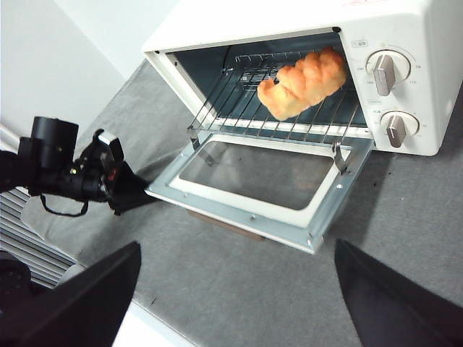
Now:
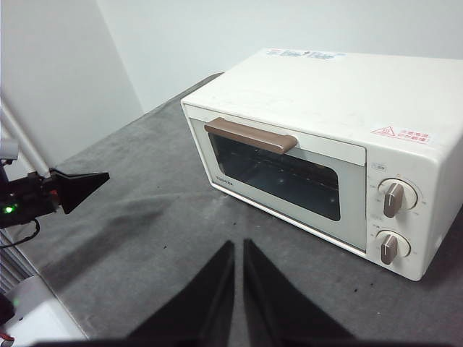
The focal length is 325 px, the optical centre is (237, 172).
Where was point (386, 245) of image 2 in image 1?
[391, 127]
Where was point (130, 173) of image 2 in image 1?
[129, 144]
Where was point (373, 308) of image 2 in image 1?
[396, 195]
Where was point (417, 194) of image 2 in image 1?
[408, 60]
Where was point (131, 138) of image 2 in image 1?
[119, 111]
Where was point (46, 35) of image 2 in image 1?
[5, 37]
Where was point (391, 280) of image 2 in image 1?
[409, 162]
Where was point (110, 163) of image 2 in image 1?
hidden
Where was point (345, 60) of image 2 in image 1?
out of view
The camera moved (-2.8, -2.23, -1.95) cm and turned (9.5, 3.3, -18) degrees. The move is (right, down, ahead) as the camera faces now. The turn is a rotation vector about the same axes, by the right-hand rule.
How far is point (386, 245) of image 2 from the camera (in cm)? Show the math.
Match in image 1: (391, 127)
Lens distortion: small
Corrected for the turn = (391, 127) rotated by (-9.5, -3.3, 18) degrees = (367, 226)
Disparity in x = 367 − 386 = -19 px
Pixels from centre = 367 − 237 = 130 px
Depth = (focal length × move right − pixels from centre × move ahead) ÷ disparity = (325 × (-2.8) − 130 × (-1.95)) ÷ (-19) = (-910 − (-253.5)) ÷ (-19) = -656.5 ÷ (-19) = 34.6 cm
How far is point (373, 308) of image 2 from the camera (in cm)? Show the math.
Match in image 1: (396, 195)
Lens distortion: small
Corrected for the turn = (396, 195) rotated by (-9.5, -3.3, 18) degrees = (356, 295)
Disparity in x = 356 − 373 = -17 px
Pixels from centre = 356 − 237 = 119 px
Depth = (focal length × move right − pixels from centre × move ahead) ÷ disparity = (325 × (-2.8) − 119 × (-1.95)) ÷ (-17) = (-910 − (-232.05)) ÷ (-17) = -677.95 ÷ (-17) = 39.9 cm
